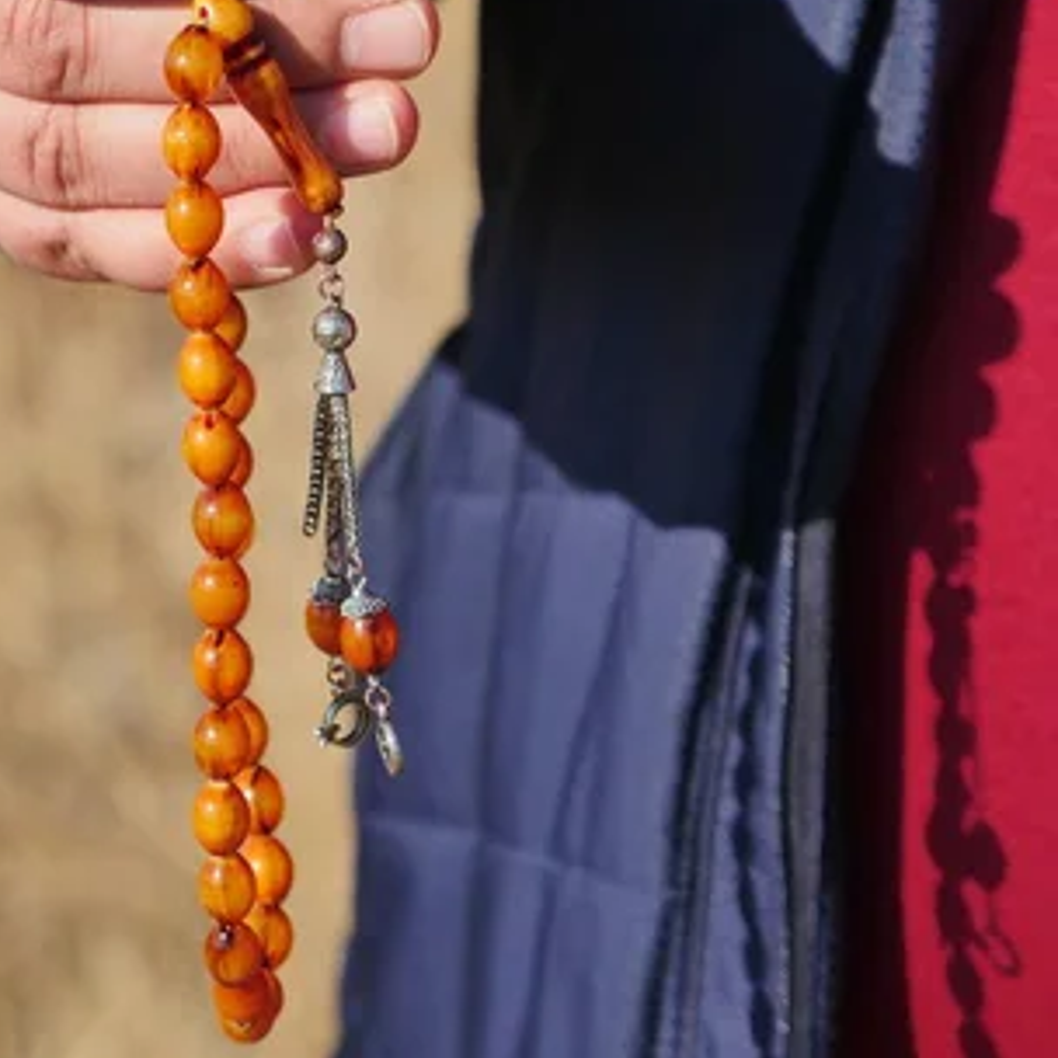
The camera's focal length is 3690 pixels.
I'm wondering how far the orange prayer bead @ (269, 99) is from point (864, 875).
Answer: 8.7 inches
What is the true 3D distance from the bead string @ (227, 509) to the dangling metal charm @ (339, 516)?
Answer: 0.8 inches
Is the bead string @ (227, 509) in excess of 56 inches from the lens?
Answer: no
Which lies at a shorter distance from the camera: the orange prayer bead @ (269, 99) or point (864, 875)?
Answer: the orange prayer bead @ (269, 99)
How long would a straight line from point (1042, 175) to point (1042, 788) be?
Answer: 4.3 inches
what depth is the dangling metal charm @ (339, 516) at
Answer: 24.4 inches
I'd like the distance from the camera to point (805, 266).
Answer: 26.7 inches
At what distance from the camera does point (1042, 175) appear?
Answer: 26.3 inches
